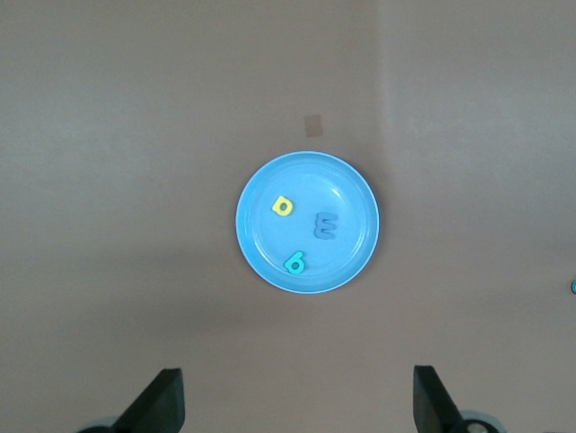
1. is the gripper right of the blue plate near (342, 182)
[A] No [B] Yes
A
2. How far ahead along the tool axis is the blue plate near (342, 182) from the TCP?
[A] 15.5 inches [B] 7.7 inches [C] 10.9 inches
A
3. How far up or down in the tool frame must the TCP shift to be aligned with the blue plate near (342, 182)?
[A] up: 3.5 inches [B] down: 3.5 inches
A
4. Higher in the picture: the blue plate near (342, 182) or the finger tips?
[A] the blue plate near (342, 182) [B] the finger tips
A
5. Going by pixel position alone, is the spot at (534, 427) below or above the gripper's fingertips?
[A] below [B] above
A
